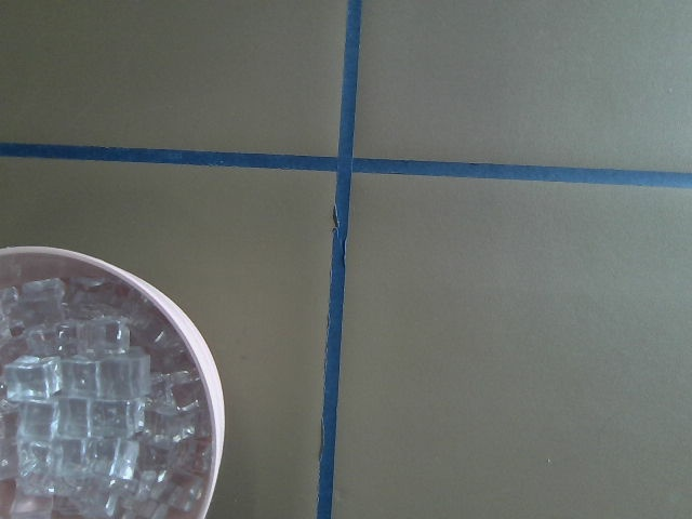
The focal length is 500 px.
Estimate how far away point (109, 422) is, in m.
0.30
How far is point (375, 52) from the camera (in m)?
0.35
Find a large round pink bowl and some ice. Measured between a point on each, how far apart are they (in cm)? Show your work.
Large round pink bowl: pixel (23, 264), depth ≈ 28.6 cm
Ice: pixel (35, 377), depth ≈ 29.9 cm
Difference in the image plane ≈ 6.8 cm
Depth difference = 29.9 − 28.6 = 1.3 cm
Straight-line distance = √(difference in the image plane² + depth difference²) = √(6.8² + 1.3²) = 6.9 cm
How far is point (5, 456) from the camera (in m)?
0.31
